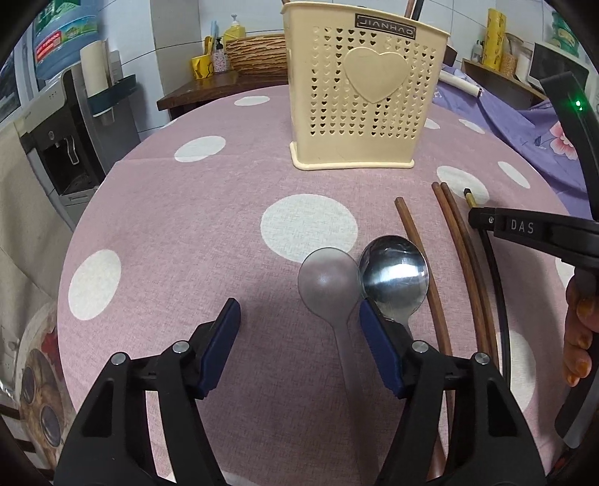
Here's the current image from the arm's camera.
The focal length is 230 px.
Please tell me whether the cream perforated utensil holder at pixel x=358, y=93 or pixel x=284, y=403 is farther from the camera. cream perforated utensil holder at pixel x=358, y=93
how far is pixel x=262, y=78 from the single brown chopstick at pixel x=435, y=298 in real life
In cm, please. 70
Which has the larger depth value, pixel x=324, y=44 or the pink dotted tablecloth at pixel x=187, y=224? pink dotted tablecloth at pixel x=187, y=224
